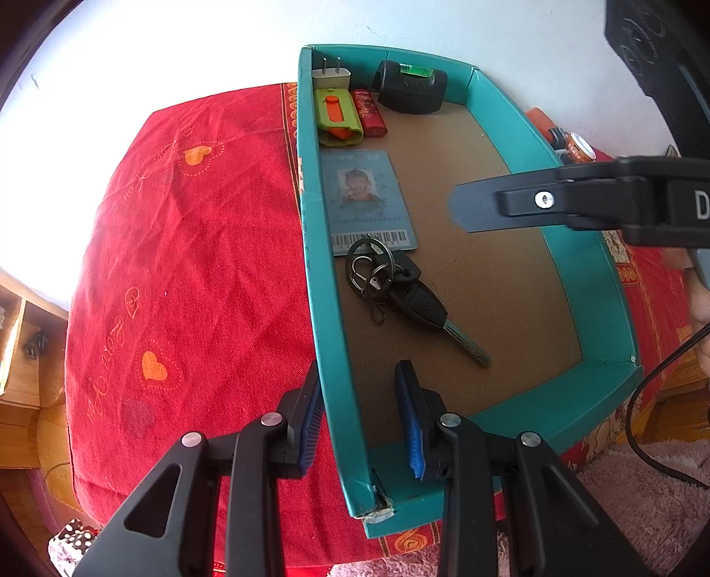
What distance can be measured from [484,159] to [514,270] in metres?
0.112

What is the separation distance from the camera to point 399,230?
16.1 centimetres

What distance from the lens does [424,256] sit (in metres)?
0.158

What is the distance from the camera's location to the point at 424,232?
16.3cm

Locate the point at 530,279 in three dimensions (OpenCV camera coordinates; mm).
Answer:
(129, -11, 171)

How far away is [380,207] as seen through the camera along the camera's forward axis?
0.545 ft

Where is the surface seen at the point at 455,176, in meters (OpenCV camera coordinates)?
(0.079, -0.093, 0.190)

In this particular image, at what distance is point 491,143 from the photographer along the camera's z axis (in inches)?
8.55

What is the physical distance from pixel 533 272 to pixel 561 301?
0.037 metres

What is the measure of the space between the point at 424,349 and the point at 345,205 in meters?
0.099

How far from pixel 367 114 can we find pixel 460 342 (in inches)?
7.27

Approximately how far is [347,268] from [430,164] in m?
0.115

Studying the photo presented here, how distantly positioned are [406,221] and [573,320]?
0.523ft

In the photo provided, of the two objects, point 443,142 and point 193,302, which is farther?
point 443,142

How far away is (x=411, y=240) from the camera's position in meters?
0.159

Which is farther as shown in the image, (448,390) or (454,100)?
(454,100)

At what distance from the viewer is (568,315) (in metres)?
0.169

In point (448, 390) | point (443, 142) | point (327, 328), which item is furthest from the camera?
point (443, 142)

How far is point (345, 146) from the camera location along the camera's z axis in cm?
18.2

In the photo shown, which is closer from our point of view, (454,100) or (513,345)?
(513,345)

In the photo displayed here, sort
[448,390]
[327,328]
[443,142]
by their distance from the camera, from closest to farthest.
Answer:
[327,328]
[448,390]
[443,142]

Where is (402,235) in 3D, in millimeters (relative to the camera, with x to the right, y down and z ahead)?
(28, -36, 160)

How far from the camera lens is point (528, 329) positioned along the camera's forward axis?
15.9 cm
